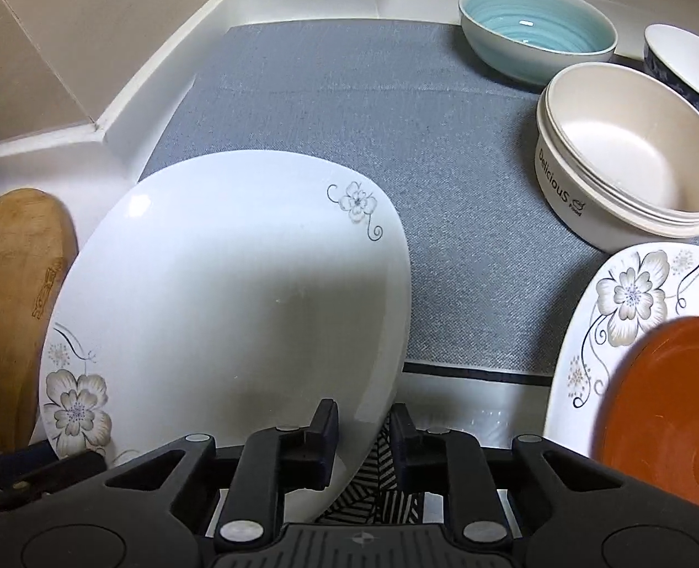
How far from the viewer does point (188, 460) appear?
0.243ft

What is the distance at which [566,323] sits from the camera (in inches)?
7.44

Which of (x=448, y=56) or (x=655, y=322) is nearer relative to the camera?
(x=655, y=322)

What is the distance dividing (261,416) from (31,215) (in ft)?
1.001

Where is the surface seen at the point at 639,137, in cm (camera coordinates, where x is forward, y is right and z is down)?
(22.2, 20.0, -10.6)

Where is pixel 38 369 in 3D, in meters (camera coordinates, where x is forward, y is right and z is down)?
(0.223, -0.217, 0.055)

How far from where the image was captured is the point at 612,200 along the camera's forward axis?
16.5 centimetres

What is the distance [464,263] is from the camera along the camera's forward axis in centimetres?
21.3

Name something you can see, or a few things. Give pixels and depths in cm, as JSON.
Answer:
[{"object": "large white floral plate", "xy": [225, 299], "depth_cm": 19.4}, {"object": "light blue ribbed bowl", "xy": [534, 34], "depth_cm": 27.3}, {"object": "white worktop", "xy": [479, 414], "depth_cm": 17.8}, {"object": "grey mat", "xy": [369, 111], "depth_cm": 27.3}]

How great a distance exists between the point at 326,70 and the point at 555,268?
0.229 metres

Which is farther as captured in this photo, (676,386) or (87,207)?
(87,207)

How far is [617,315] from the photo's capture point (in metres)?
0.167

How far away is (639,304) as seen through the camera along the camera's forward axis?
168 mm

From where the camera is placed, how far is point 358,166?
25.3cm

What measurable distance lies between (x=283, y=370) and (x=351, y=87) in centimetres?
22.0

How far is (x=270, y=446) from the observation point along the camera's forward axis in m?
0.084

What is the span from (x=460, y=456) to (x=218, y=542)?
0.052 metres

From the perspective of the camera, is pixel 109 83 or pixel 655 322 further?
pixel 109 83
